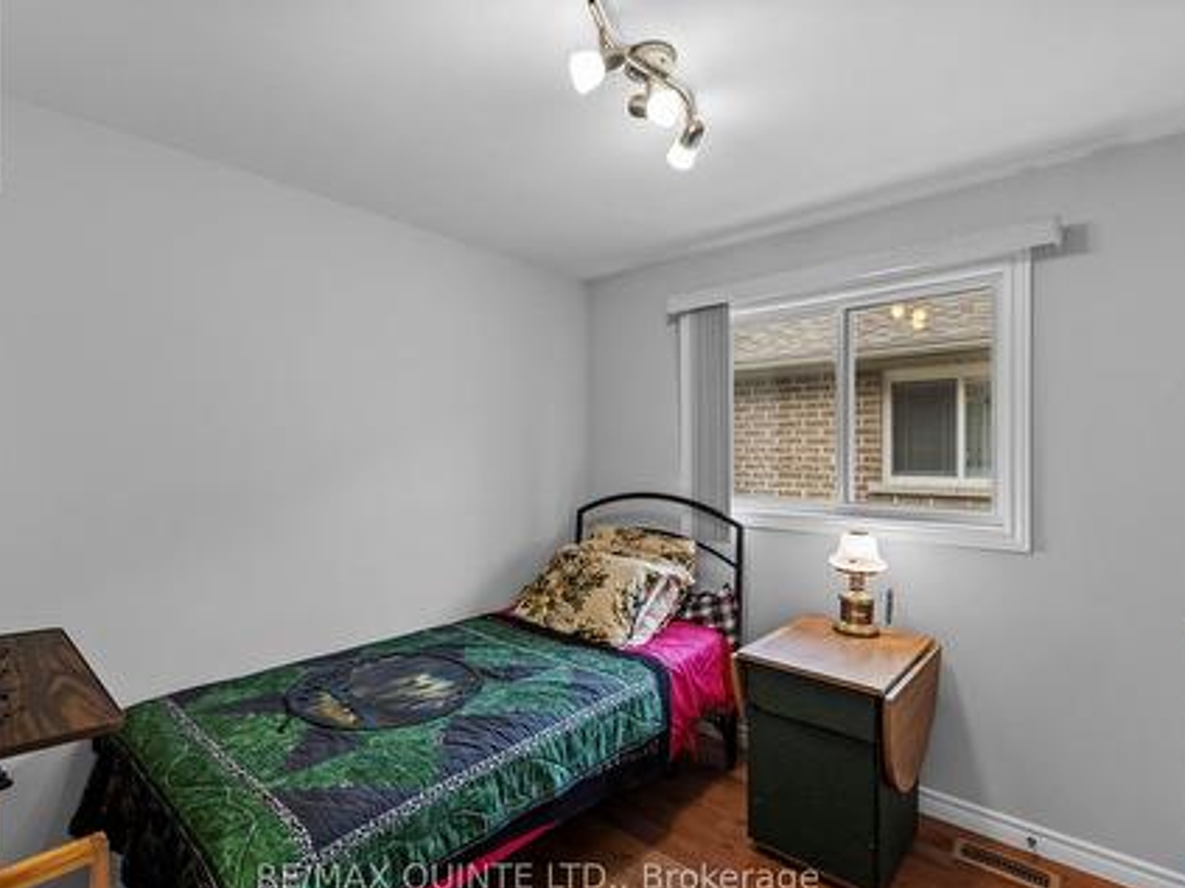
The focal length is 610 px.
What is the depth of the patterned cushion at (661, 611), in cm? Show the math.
Edge pixels: (678, 574), (634, 648)
Actual span: about 37.4 cm
Span in the image = sqrt((678 - 634)^2 + (648 - 574)^2) = 86 px
Distance from the camera = focal length * actual span / span in the image = 610 * 37.4 / 86 = 265.3 cm
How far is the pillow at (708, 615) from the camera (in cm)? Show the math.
Edge pixels: (675, 616), (737, 616)
Actual span: about 28.1 cm
Span in the image = 737 - 675 = 62 px
Distance from the camera = focal length * actual span / span in the image = 610 * 28.1 / 62 = 276.5 cm
